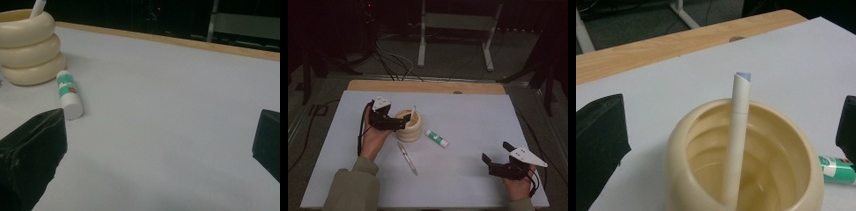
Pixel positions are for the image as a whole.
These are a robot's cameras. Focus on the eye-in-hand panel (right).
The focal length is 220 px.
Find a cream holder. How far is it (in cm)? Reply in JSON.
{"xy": [793, 176], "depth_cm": 15.8}
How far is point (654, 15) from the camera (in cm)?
170.8
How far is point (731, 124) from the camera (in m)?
0.151
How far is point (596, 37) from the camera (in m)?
1.412
